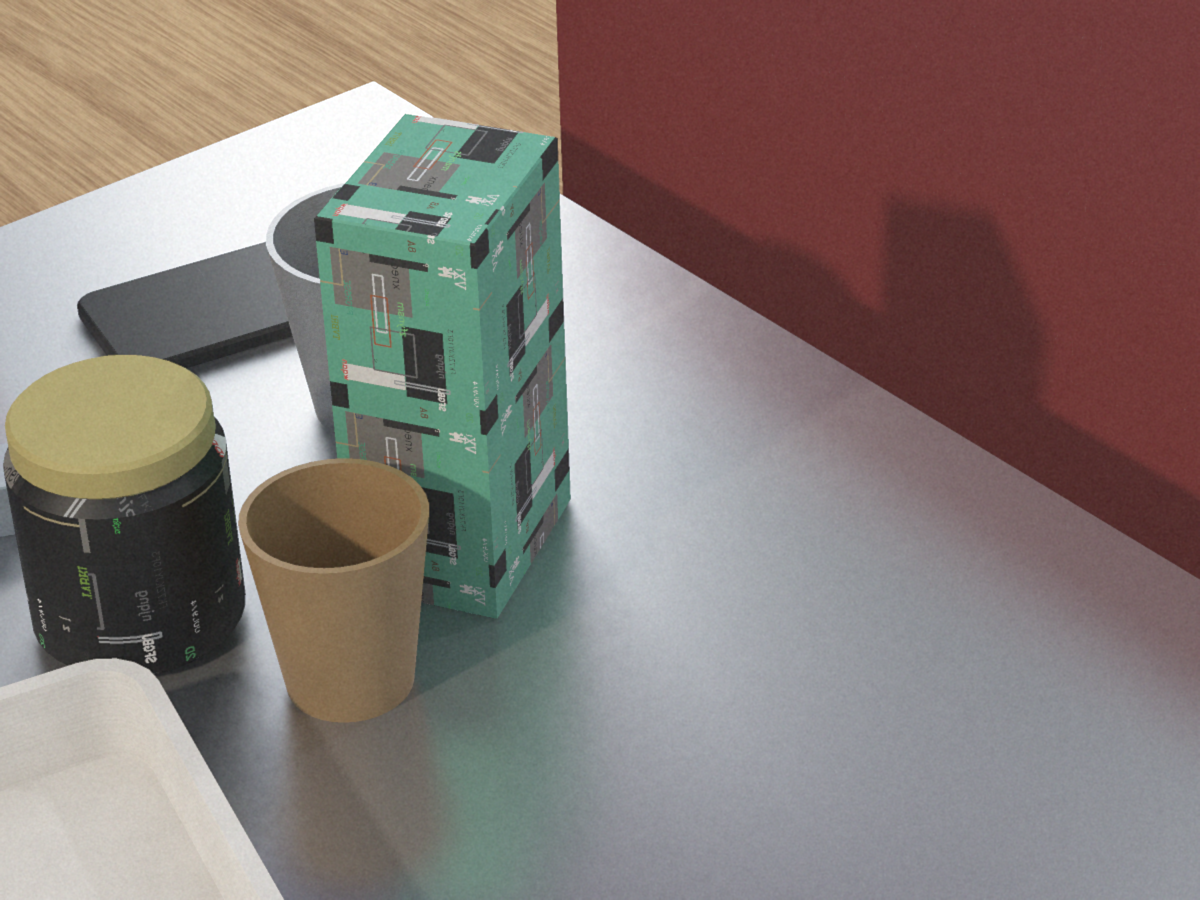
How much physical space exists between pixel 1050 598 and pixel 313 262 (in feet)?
1.147

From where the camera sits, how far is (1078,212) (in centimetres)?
124.8

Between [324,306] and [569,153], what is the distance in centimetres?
57.2

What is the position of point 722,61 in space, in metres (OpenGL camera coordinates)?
(0.064, 0.202, -1.414)

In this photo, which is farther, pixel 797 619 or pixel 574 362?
pixel 574 362

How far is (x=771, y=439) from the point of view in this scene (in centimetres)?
116.4

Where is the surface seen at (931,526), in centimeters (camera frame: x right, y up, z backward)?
(13.6, -3.1, -111.1)

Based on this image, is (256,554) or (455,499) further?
(455,499)

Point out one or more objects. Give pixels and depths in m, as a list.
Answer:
- jar (124, 513): 0.994 m
- cup (341, 611): 0.980 m

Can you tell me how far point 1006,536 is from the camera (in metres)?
1.105

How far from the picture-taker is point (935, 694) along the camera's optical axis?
102.6 centimetres

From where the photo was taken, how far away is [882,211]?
4.459ft

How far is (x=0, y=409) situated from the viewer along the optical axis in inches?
47.06

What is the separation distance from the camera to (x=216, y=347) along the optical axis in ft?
4.000

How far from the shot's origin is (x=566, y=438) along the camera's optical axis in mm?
1110

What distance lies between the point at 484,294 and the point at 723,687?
0.178 meters

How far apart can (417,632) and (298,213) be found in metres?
0.230
